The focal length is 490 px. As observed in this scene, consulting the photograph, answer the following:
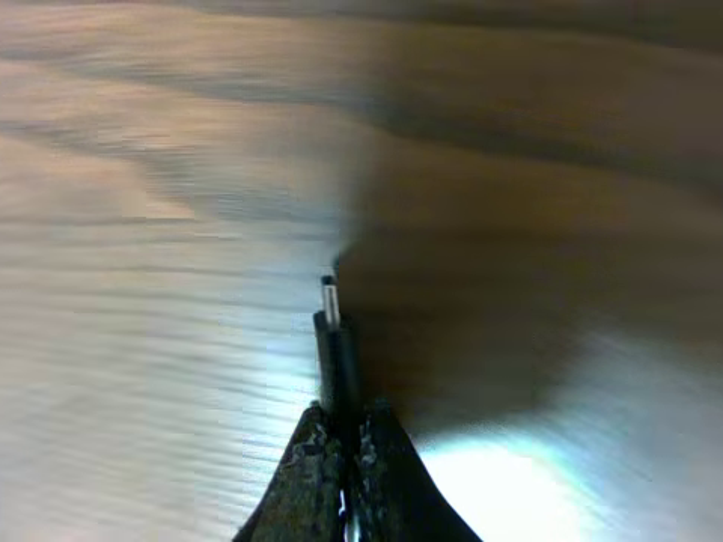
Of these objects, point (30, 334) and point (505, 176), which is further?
point (30, 334)

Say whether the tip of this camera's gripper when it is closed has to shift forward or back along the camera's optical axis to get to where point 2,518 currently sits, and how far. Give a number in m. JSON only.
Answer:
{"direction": "forward", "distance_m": 0.044}

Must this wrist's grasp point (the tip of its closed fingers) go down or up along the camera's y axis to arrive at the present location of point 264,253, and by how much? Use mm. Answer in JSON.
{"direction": "up", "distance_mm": 38}

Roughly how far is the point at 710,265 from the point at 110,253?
0.105 meters

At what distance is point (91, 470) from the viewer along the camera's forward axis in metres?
0.121

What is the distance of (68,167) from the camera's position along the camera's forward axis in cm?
9.4

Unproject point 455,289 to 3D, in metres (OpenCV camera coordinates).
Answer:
(0.015, 0.003, 0.082)

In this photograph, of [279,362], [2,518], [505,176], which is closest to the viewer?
[505,176]

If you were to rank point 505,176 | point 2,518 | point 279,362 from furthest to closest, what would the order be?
point 2,518 → point 279,362 → point 505,176

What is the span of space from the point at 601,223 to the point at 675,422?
0.034 meters

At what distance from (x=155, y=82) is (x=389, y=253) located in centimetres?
5.1

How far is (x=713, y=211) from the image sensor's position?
6.9 centimetres

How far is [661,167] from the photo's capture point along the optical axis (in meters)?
0.069

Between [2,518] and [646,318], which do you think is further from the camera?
[2,518]

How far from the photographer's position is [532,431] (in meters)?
0.086

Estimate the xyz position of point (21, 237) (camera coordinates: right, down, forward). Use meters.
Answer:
(-0.075, -0.008, 0.103)

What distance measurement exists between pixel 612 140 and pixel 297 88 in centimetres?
4.7

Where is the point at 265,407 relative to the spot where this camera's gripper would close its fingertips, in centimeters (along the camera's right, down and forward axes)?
(-1.4, -0.6, 0.5)

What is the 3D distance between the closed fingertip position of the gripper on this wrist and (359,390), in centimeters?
1.5

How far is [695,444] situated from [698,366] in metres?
0.014

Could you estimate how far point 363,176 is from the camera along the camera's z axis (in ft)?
0.262

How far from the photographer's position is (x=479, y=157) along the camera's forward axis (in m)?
0.074

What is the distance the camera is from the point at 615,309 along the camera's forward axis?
7.6cm

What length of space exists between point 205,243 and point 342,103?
37 mm

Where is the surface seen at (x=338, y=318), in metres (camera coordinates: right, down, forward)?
(-0.004, 0.008, 0.088)

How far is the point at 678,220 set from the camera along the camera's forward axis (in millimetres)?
71

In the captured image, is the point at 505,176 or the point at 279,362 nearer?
the point at 505,176
